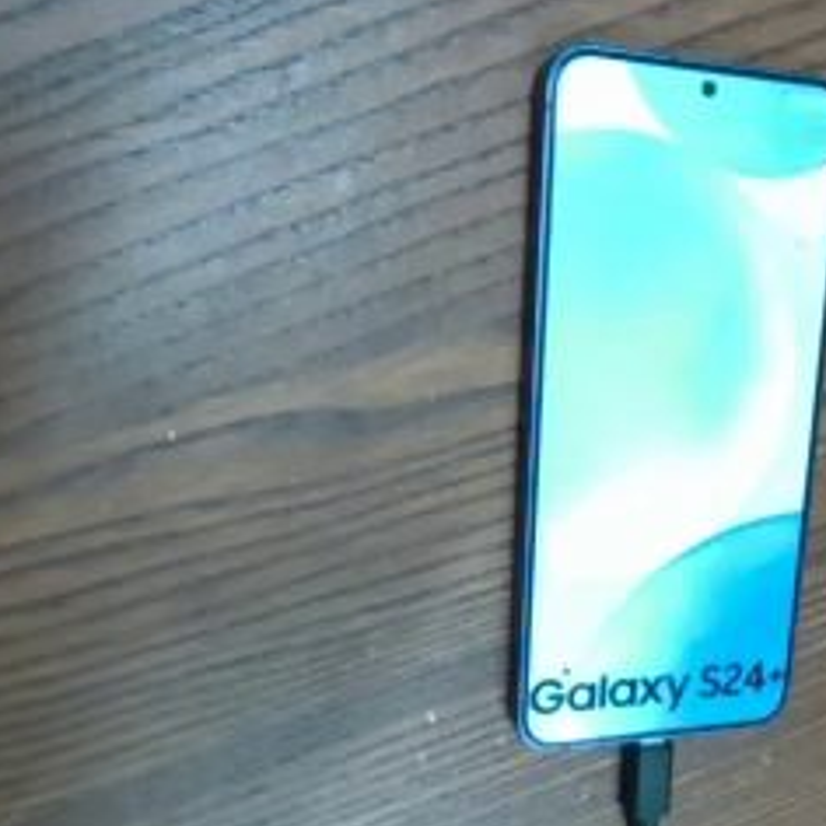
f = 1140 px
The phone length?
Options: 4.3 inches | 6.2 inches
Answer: 6.2 inches
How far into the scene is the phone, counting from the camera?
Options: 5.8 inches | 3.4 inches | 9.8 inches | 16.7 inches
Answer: 9.8 inches
